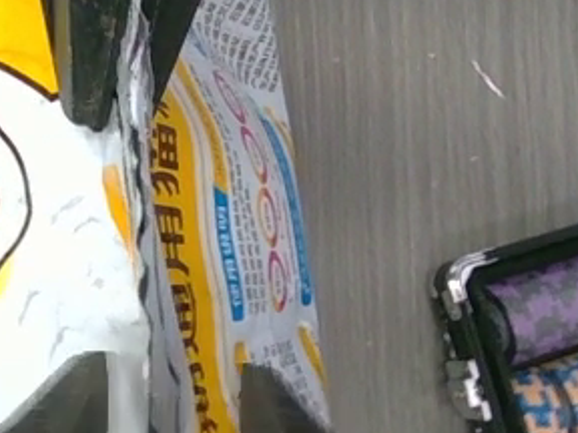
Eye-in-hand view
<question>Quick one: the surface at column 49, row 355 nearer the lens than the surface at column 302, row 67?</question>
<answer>Yep</answer>
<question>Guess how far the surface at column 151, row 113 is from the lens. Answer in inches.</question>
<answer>5.8 inches</answer>
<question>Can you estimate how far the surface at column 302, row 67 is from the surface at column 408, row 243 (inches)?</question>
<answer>4.0 inches</answer>
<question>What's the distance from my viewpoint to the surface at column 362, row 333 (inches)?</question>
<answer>16.8 inches</answer>
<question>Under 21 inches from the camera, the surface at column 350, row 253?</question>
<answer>Yep</answer>
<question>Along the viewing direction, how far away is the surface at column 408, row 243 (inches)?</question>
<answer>17.3 inches</answer>
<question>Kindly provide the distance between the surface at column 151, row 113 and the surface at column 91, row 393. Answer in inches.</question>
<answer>1.9 inches</answer>
